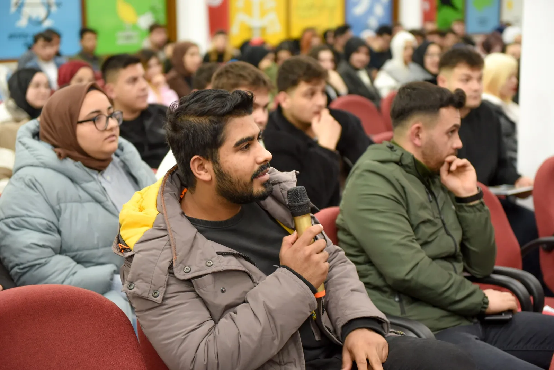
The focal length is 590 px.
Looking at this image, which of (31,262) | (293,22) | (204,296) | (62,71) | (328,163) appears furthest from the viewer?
(293,22)

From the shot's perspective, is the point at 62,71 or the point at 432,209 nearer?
the point at 432,209

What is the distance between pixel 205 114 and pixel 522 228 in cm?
251

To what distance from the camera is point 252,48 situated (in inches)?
326

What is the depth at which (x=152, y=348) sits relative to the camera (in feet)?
5.31

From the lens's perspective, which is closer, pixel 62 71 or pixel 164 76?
pixel 62 71

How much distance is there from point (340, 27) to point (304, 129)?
7564mm

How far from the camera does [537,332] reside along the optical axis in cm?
219

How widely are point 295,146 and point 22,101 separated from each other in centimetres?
246

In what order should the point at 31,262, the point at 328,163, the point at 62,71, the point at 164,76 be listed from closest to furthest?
the point at 31,262
the point at 328,163
the point at 62,71
the point at 164,76

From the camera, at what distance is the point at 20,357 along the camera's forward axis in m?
1.36

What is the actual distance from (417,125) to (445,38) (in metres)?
8.82

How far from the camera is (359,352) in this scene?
1.61m

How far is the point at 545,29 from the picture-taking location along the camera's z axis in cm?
360

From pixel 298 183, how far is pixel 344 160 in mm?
633

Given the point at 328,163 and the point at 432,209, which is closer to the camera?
the point at 432,209

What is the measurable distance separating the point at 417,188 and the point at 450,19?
12761 millimetres

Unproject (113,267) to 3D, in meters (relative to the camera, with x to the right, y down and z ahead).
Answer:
(-0.63, 0.32, 2.30)

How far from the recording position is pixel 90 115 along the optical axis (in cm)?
247

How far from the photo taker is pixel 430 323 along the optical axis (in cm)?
214

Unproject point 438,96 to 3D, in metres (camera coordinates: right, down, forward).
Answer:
(0.63, -0.35, 2.32)

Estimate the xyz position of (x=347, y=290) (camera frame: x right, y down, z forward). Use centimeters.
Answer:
(21, 31, 176)

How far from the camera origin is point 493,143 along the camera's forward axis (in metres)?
3.65
